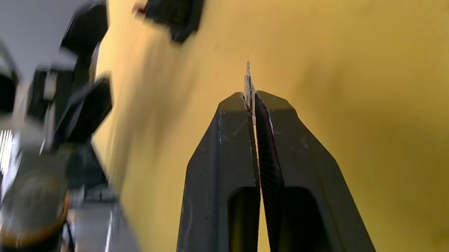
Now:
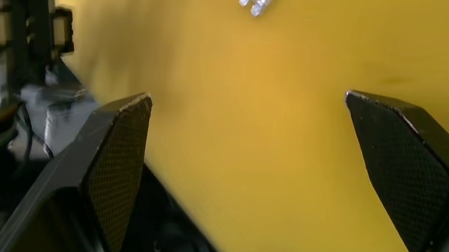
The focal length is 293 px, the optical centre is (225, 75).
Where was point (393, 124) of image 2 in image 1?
on the gripper
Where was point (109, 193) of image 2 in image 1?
on the gripper
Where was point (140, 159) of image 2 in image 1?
on the gripper
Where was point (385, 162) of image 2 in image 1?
on the gripper
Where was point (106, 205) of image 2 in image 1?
on the gripper
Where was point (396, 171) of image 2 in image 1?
on the gripper
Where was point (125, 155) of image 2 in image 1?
on the gripper
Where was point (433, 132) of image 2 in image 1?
on the gripper
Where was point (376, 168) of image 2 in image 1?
on the gripper
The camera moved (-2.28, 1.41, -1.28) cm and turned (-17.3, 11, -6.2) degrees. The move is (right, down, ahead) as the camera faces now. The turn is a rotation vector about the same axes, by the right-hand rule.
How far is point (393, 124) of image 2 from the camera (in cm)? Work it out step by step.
Match in image 1: it moves with the camera, so can't triangulate
Depth by eye ≈ 7.5 cm
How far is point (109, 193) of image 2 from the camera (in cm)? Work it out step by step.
Match in image 1: it moves with the camera, so can't triangulate
Depth by eye ≈ 6.5 cm
